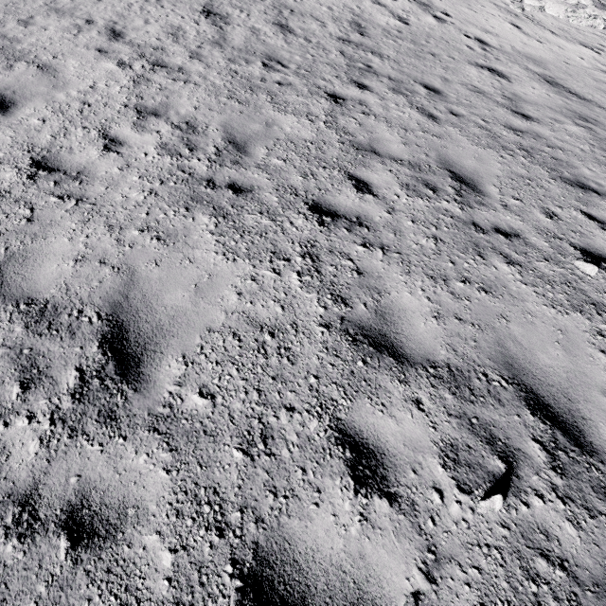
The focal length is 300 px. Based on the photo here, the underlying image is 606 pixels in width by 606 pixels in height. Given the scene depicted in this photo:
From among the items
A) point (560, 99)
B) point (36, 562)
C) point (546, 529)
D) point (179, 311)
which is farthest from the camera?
point (560, 99)

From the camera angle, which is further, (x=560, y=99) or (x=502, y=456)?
(x=560, y=99)

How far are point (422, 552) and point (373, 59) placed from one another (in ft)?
36.2

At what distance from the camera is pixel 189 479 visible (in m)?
2.26

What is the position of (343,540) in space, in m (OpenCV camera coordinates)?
(0.28, 1.66, 2.12)

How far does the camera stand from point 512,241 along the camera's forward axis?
4512 millimetres

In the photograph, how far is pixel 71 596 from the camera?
1824mm

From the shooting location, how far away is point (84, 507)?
210 centimetres

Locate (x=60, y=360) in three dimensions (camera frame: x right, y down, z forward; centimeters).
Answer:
(-219, 52, 273)

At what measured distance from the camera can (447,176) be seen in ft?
17.8

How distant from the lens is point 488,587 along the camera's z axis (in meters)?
2.04

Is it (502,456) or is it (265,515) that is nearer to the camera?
(265,515)

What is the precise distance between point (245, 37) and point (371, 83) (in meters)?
3.98

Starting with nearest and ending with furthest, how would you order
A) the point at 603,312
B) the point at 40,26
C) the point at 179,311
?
the point at 179,311
the point at 603,312
the point at 40,26

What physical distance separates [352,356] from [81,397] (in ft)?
7.96

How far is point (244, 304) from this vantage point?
3301 millimetres

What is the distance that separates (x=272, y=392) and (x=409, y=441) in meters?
1.26

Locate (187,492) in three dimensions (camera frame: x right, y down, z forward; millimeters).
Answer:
(-843, 1380, 2203)

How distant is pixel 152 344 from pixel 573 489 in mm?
3861

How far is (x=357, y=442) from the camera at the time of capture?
255 centimetres

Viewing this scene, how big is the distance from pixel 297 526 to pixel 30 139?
6565 millimetres

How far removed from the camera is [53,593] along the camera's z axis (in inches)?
71.8

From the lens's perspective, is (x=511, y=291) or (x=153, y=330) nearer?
(x=153, y=330)
